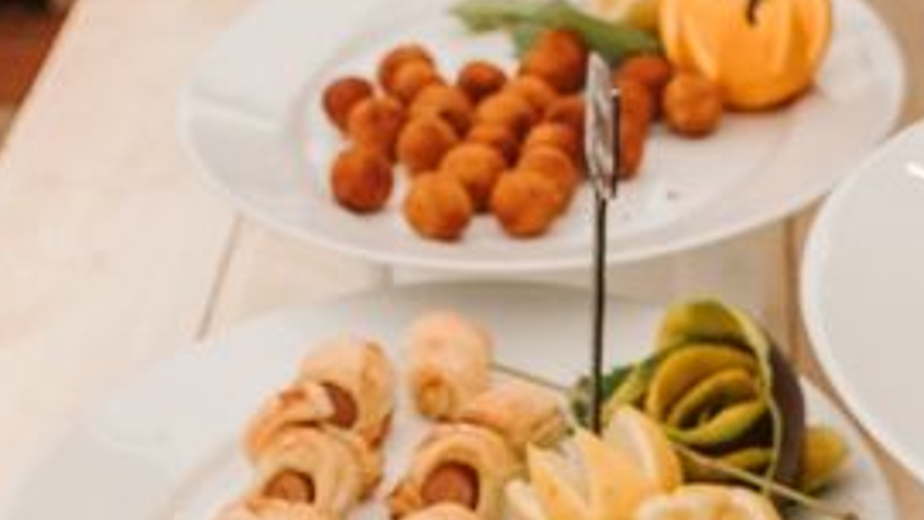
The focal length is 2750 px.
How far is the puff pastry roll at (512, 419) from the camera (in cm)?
128.8
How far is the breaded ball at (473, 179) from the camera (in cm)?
143.8
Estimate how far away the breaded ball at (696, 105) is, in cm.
151.6
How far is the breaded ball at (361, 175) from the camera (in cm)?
143.5
